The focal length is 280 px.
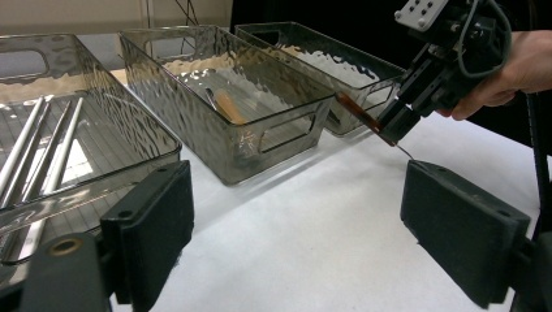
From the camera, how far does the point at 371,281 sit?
23.4cm

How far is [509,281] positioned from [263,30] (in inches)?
21.29

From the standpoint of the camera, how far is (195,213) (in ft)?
0.851

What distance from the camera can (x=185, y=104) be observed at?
0.293 meters

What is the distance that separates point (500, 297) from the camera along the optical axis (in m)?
0.066

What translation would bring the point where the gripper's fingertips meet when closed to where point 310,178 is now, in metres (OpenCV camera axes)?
(0.030, 0.020, 0.209)

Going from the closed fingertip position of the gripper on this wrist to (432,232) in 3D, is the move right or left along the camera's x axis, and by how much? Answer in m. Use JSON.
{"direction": "right", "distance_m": 0.036}

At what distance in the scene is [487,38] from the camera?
0.242m

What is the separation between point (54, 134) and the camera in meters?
0.301

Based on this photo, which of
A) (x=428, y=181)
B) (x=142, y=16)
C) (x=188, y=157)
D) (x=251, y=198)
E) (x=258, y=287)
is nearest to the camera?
(x=428, y=181)

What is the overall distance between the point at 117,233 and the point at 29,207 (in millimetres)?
134

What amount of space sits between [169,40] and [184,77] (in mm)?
60

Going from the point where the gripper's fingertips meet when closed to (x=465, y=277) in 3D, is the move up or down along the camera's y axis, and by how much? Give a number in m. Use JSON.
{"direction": "down", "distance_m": 0.025}

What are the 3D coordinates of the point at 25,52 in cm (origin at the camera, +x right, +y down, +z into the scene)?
(-29.2, -12.1, 32.8)

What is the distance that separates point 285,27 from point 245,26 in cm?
10.7

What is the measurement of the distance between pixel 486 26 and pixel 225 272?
0.303m

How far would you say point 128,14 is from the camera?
1.355 metres

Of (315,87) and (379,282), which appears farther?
(315,87)

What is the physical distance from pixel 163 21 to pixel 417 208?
168.4 centimetres

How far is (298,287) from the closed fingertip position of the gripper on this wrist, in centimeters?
14.4

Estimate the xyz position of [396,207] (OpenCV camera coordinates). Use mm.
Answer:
(134, 57, 309)

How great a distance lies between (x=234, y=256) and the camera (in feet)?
0.756

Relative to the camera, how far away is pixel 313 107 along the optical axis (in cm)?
30.8

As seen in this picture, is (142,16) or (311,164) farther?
(142,16)

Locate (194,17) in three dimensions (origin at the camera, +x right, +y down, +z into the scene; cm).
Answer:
(-44.4, -76.9, 155.8)

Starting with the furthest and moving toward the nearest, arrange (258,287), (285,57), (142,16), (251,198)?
(142,16) > (285,57) > (251,198) > (258,287)

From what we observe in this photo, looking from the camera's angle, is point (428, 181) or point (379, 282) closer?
point (428, 181)
